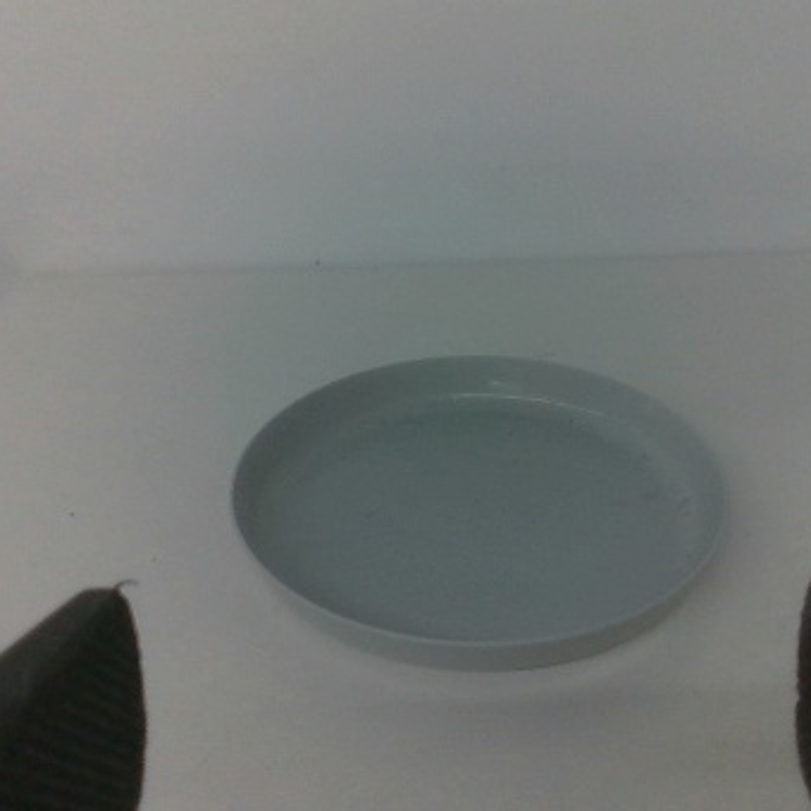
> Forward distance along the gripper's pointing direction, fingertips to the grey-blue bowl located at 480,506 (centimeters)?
Roughly 27.3 centimeters ahead of the tips.
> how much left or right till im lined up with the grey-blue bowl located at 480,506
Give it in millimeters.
14 millimeters to the right, approximately.
